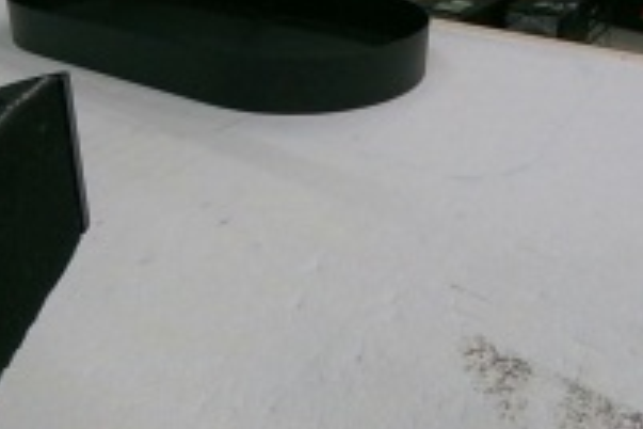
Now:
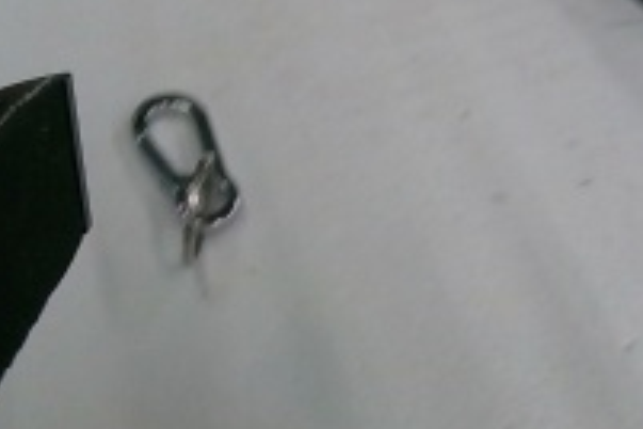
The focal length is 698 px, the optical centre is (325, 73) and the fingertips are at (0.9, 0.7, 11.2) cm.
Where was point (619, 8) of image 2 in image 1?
[221, 118]
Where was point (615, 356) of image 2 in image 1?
[289, 314]
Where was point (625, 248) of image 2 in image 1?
[273, 245]
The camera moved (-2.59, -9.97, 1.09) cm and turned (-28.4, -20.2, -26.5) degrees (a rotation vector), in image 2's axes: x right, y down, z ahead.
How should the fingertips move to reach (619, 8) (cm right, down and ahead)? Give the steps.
Same point in image 1: (221, 118)
Lens distortion: small
With the camera's turn undone = (221, 118) rotated by (28.4, 20.2, 26.5) degrees = (546, -238)
Disparity in y = -238 - 8 = -246 px
Pixels from centre = -238 - 73 = -311 px
Depth = (focal length · move down - pixels from centre · move ahead) / disparity = (698 · (-9.97) - (-311) · 1.09) / (-246) = (-6959.06 - (-338.99)) / (-246) = -6620.07 / (-246) = 26.9 cm
Right of the camera = (x - centre x) · depth / focal length = (619 - 325) · 26.9 / 698 = 11.3 cm
Down from the camera = (y - centre y) · depth / focal length = (8 - 73) · 26.9 / 698 = -2.5 cm
From the fingertips = (right, down, depth) - fingertips = (11.3, -2.5, 26.9) - (0.9, 0.7, 11.2) = (10.4, -3.2, 15.7) cm
Between the fingers? no
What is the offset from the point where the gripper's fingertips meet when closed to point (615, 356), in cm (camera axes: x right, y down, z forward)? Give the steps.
Same point in image 1: (289, 314)
Lens distortion: small
With the camera's turn undone = (289, 314) rotated by (28.4, 20.2, 26.5) degrees = (510, -14)
Disparity in y = -14 - 356 = -370 px
Pixels from centre = -14 - 73 = -87 px
Depth = (focal length · move down - pixels from centre · move ahead) / disparity = (698 · (-9.97) - (-87) · 1.09) / (-370) = (-6959.06 - (-94.83)) / (-370) = -6864.23 / (-370) = 18.6 cm
Right of the camera = (x - centre x) · depth / focal length = (615 - 325) · 18.6 / 698 = 7.7 cm
Down from the camera = (y - centre y) · depth / focal length = (356 - 73) · 18.6 / 698 = 7.5 cm
From the fingertips = (right, down, depth) - fingertips = (7.7, 7.5, 18.6) - (0.9, 0.7, 11.2) = (6.8, 6.8, 7.4) cm
Between the fingers? no
